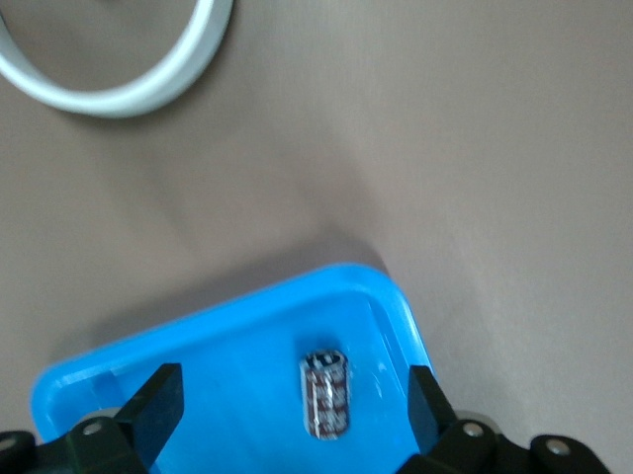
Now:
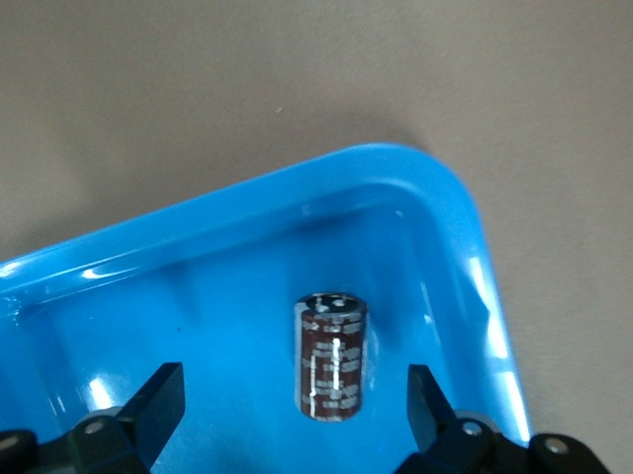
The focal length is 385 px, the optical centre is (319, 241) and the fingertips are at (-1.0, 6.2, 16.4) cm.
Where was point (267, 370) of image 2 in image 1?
[282, 407]
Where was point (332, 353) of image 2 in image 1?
[327, 393]
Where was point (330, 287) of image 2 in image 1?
[322, 350]
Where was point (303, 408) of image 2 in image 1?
[311, 431]
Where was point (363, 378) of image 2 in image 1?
[349, 408]
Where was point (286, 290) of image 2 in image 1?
[292, 354]
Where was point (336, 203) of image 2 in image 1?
[320, 300]
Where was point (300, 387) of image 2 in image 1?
[308, 417]
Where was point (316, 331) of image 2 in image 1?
[315, 379]
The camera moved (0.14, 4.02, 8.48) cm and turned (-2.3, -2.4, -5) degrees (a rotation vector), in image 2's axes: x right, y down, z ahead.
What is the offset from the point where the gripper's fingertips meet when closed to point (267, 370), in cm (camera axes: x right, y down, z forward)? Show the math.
Match in image 1: (282, 407)
Lens distortion: small
With the camera's turn undone = (282, 407) rotated by (2.3, 2.4, 5) degrees = (285, 385)
Parallax in x = 285 − 267 = 18 px
Pixels from centre = 285 − 319 = -34 px
Depth = (focal length × move right − pixels from centre × move ahead) ÷ parallax = (385 × 0.14 − (-34) × 8.48) ÷ 18 = (53.9 − (-288.32)) ÷ 18 = 342.22 ÷ 18 = 19.0 cm
Right of the camera = (x − centre x) × depth ÷ focal length = (267 − 319) × 19.0 ÷ 385 = -2.6 cm
Down from the camera = (y − centre y) × depth ÷ focal length = (370 − 241) × 19.0 ÷ 385 = 6.4 cm
From the fingertips = (right, down, depth) − fingertips = (-2.6, 6.4, 19.0) − (-1.0, 6.2, 16.4) = (-1.6, 0.2, 2.6) cm
If I closed now, would that point be between the fingertips? no
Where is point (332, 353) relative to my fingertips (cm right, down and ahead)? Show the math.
Match in image 1: (327, 393)
Lens distortion: small, but the parallax is too slight for a reliable depth
Depth ≈ 15.0 cm
Right of the camera = (x − centre x) × depth ÷ focal length = (332 − 319) × 15.0 ÷ 385 = 0.5 cm
Down from the camera = (y − centre y) × depth ÷ focal length = (353 − 241) × 15.0 ÷ 385 = 4.4 cm
From the fingertips = (right, down, depth) − fingertips = (0.5, 4.4, 15.0) − (-1.0, 6.2, 16.4) = (1.5, -1.8, -1.4) cm
If I closed now, would that point be between the fingertips? no
